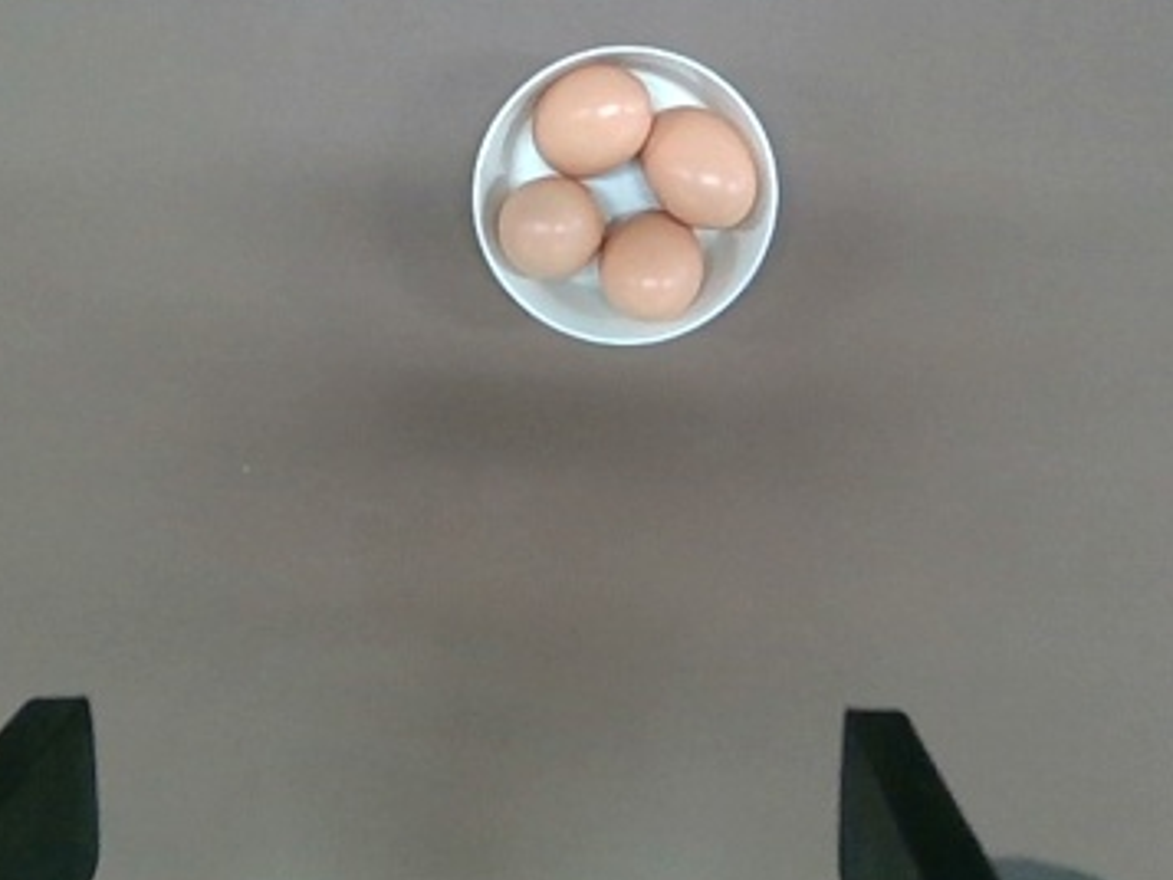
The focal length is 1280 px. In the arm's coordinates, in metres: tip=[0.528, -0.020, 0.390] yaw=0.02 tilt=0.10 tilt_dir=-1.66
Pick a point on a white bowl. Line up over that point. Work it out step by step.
White bowl: pixel (573, 307)
Spot straight below the gripper: (536, 240)
Gap right in the image ≈ 0.014 m
Gap up in the image ≈ -0.029 m
Image right, in the arm's axes = (cos(yaw), sin(yaw)) = (cos(0.02), sin(0.02)) = (1.000, 0.020)
Image up, in the arm's axes = (-sin(yaw), cos(yaw)) = (-0.020, 1.000)
Move = gap right · image right + gap up · image up = 0.014 · (1.000, 0.020) + (-0.029) · (-0.020, 1.000) = (0.015, -0.029) m
Goal = tip + move = (0.528, -0.020) + (0.015, -0.029) = (0.543, -0.049) m
Length of the move = √(0.015² + (-0.029)²) = 0.033 m
Lined up before moving (within 0.02 m)? 0.033 ≥ 0.02, so no
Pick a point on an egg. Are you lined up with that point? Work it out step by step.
Egg: pixel (596, 110)
Spot straight below the gripper: (536, 240)
Gap right in the image ≈ 0.023 m
Gap up in the image ≈ 0.051 m
Image right, in the arm's axes = (cos(yaw), sin(yaw)) = (cos(0.02), sin(0.02)) = (1.000, 0.020)
Image up, in the arm's axes = (-sin(yaw), cos(yaw)) = (-0.020, 1.000)
Move = gap right · image right + gap up · image up = 0.023 · (1.000, 0.020) + 0.051 · (-0.020, 1.000) = (0.022, 0.051) m
Goal = tip + move = (0.528, -0.020) + (0.022, 0.051) = (0.550, 0.031) m
Length of the move = √(0.022² + 0.051²) = 0.056 m
Lined up (within 0.02 m)? 0.056 ≥ 0.02, so no
